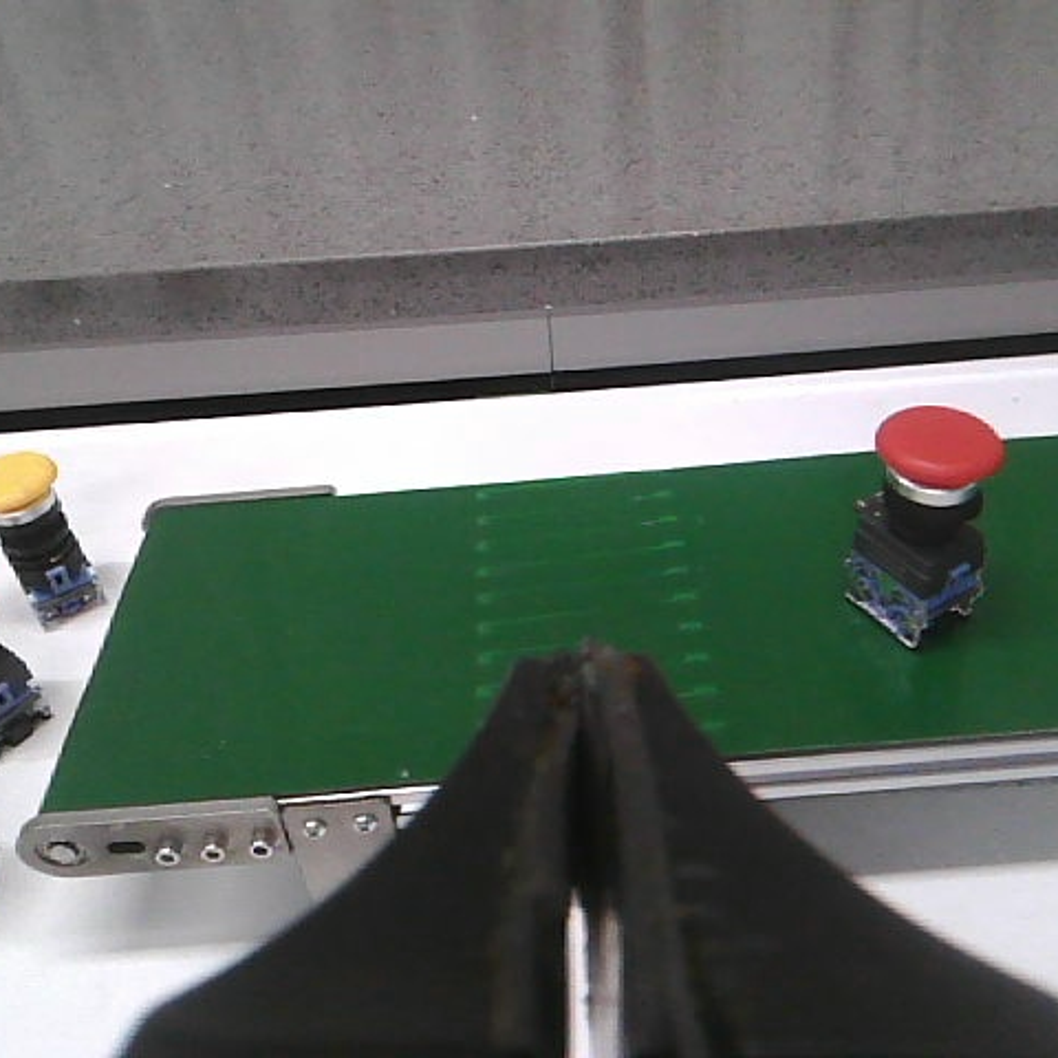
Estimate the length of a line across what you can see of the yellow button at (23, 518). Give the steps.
True size ~ 7.8 cm
Edges: (1, 458), (61, 619)
Apparent size = sqrt((61 - 1)**2 + (619 - 458)**2) = 172 px
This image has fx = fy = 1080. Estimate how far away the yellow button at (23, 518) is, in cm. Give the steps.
Distance from the camera = focal length * true size / apparent size = 1080 * 7.8 / 172 = 49.0 cm
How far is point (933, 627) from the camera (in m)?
0.37
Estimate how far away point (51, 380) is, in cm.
61.2
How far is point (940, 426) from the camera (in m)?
0.35
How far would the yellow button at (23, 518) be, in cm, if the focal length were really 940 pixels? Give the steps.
Distance from the camera = focal length * true size / apparent size = 940 * 7.8 / 172 = 42.6 cm
